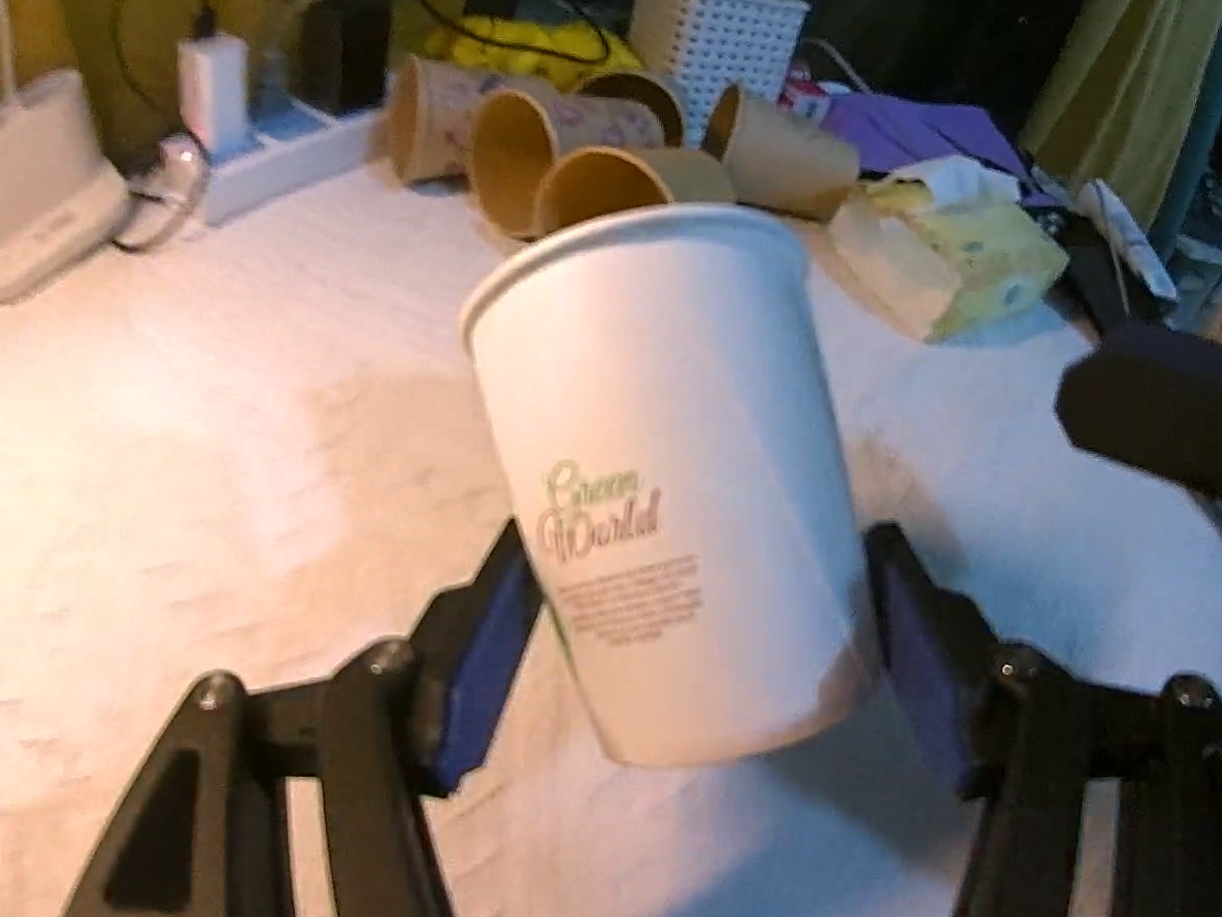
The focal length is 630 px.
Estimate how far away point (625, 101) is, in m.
0.313
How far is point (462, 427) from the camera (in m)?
0.209
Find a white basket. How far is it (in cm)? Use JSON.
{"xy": [705, 38], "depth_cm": 37.8}
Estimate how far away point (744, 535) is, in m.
0.088
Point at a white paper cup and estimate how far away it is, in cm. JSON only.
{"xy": [649, 364], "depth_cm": 9.2}
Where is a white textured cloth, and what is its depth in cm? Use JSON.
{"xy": [219, 452], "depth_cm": 16.8}
